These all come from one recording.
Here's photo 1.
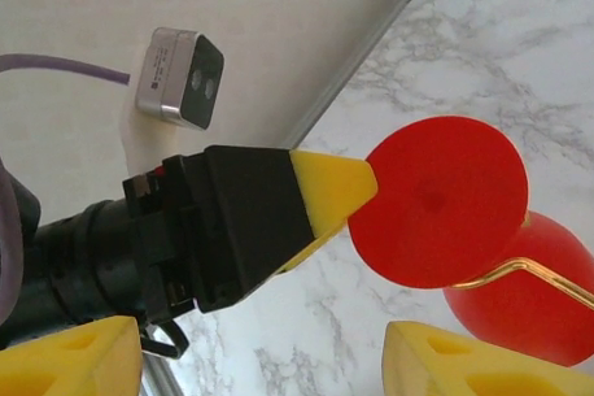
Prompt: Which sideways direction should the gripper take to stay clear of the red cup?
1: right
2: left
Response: 2: left

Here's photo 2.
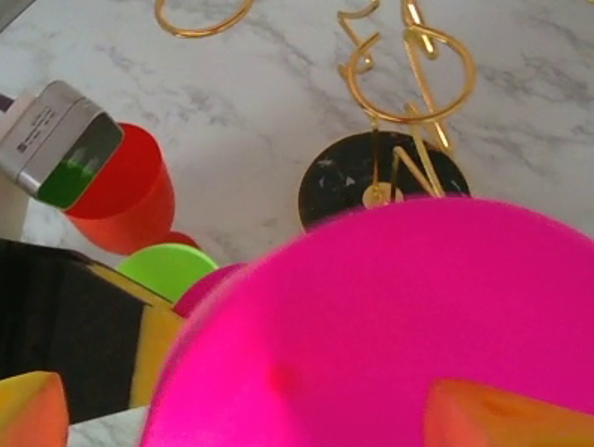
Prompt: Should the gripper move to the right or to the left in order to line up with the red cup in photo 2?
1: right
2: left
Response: 2: left

